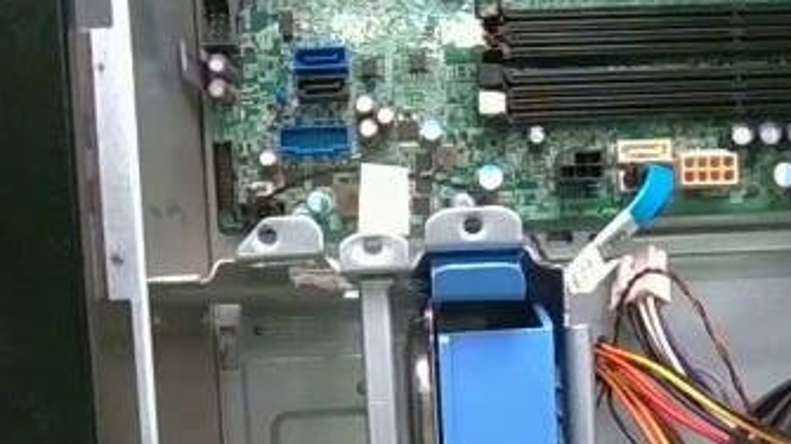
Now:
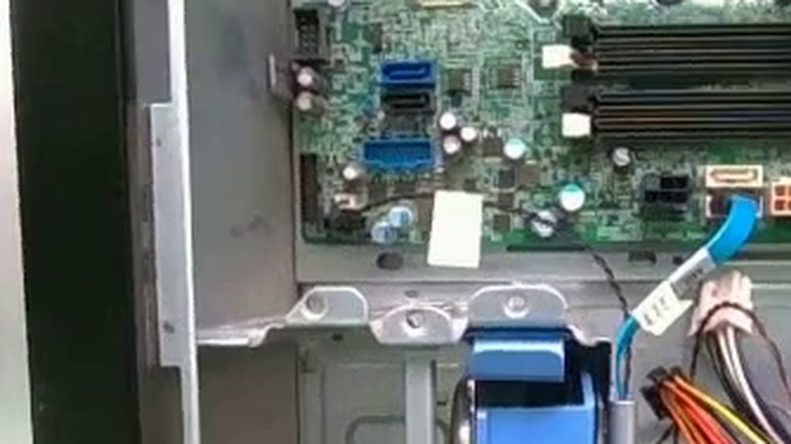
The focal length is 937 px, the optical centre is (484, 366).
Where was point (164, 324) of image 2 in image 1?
[112, 256]
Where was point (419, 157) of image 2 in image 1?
[335, 142]
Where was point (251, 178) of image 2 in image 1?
[168, 158]
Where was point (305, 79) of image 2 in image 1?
[217, 65]
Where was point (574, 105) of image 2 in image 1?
[489, 83]
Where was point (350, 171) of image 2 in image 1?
[267, 157]
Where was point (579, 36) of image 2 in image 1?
[490, 17]
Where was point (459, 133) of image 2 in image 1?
[375, 115]
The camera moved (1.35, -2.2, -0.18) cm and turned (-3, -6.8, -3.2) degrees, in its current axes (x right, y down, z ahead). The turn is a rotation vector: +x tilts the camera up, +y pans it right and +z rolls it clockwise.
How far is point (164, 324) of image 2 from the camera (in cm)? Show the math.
In image 1: (112, 256)
Lens distortion: small
Without the rotation = (112, 256) rotated by (3, 6.8, 3.2) degrees = (241, 194)
Shift in y = 194 − 324 = -130 px
Pixels from centre = 194 − 366 = -172 px
Depth = (focal length × move down − pixels from centre × move ahead) ÷ shift = (937 × (-2.2) − (-172) × (-0.18)) ÷ (-130) = (-2061.4 − 30.96) ÷ (-130) = -2092.36 ÷ (-130) = 16.1 cm
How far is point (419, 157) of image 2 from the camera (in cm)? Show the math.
In image 1: (335, 142)
Lens distortion: small
Without the rotation = (335, 142) rotated by (3, 6.8, 3.2) degrees = (460, 87)
Shift in y = 87 − 157 = -70 px
Pixels from centre = 87 − 366 = -279 px
Depth = (focal length × move down − pixels from centre × move ahead) ÷ shift = (937 × (-2.2) − (-279) × (-0.18)) ÷ (-70) = (-2061.4 − 50.22) ÷ (-70) = -2111.62 ÷ (-70) = 30.2 cm
